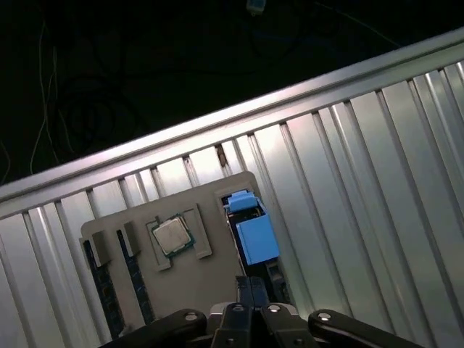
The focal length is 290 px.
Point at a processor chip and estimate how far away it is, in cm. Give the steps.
Location: (172, 237)
Endpoints: (165, 221), (180, 249)
Apparent size = √((180 - 165)² + (249 - 221)²) = 32 px
Physical size ≈ 3.6 cm
Depth = focal length × physical size / apparent size = 290 × 3.6 / 32 = 32.6 cm
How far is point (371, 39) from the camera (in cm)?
115.2
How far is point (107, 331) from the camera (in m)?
0.33
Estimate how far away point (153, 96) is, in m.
1.15
